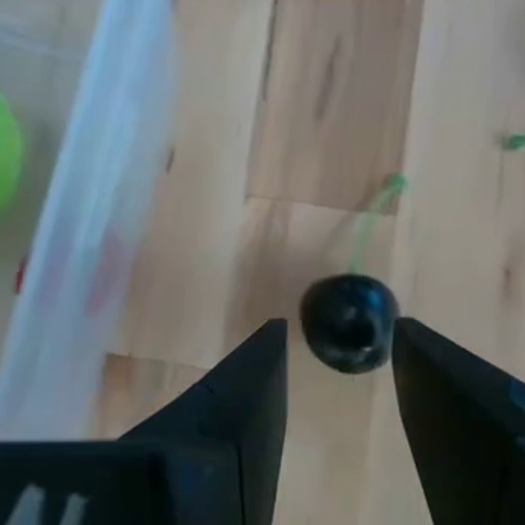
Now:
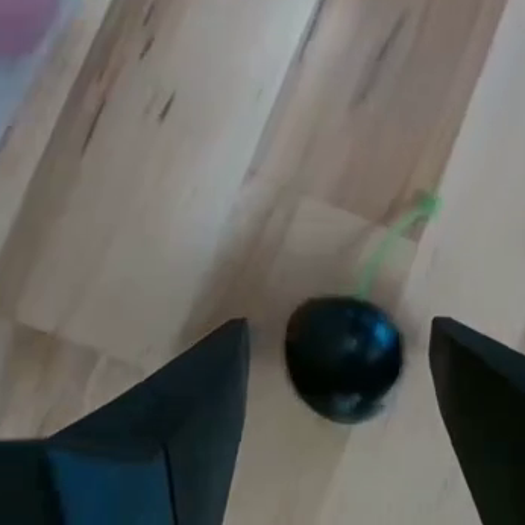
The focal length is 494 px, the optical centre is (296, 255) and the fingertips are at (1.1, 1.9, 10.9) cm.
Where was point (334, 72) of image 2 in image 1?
[294, 97]
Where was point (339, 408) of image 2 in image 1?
[353, 363]
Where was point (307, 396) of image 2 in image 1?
[325, 357]
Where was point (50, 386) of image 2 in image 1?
[135, 394]
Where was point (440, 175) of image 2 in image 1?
[402, 156]
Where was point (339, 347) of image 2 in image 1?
[342, 316]
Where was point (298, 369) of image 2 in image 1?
[314, 339]
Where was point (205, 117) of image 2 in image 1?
[201, 160]
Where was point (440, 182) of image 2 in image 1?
[404, 162]
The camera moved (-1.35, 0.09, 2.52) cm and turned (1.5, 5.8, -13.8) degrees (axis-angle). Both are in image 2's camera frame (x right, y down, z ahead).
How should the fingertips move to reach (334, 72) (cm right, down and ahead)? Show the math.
Same point in image 1: (294, 97)
Lens distortion: small
With the camera's turn undone = (294, 97) rotated by (-1.5, -5.8, 13.8) degrees = (281, 109)
Disparity in x = 281 - 334 = -53 px
Pixels from centre = 281 - 296 = -15 px
Depth = (focal length · move right - pixels from centre · move ahead) / disparity = (494 · (-1.35) - (-15) · 2.52) / (-53) = (-666.9 - (-37.8)) / (-53) = -629.1 / (-53) = 11.9 cm
Right of the camera = (x - centre x) · depth / focal length = (334 - 296) · 11.9 / 494 = 0.9 cm
Down from the camera = (y - centre y) · depth / focal length = (72 - 255) · 11.9 / 494 = -4.4 cm
Offset = (right, down, depth) - fingertips = (0.9, -4.4, 11.9) - (1.1, 1.9, 10.9) = (-0.2, -6.3, 1.0) cm
Is that point where the fingertips would close? no
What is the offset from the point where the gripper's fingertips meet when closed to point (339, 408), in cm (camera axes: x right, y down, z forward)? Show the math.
Same point in image 1: (353, 363)
Lens distortion: small
With the camera's turn undone = (353, 363) rotated by (-1.5, -5.8, 13.8) degrees = (274, 381)
Disparity in x = 274 - 339 = -65 px
Pixels from centre = 274 - 296 = -22 px
Depth = (focal length · move right - pixels from centre · move ahead) / disparity = (494 · (-1.35) - (-22) · 2.52) / (-65) = (-666.9 - (-55.44)) / (-65) = -611.46 / (-65) = 9.4 cm
Right of the camera = (x - centre x) · depth / focal length = (339 - 296) · 9.4 / 494 = 0.8 cm
Down from the camera = (y - centre y) · depth / focal length = (408 - 255) · 9.4 / 494 = 2.9 cm
Offset = (right, down, depth) - fingertips = (0.8, 2.9, 9.4) - (1.1, 1.9, 10.9) = (-0.3, 1.0, -1.5) cm
Is that point where the fingertips would close? yes
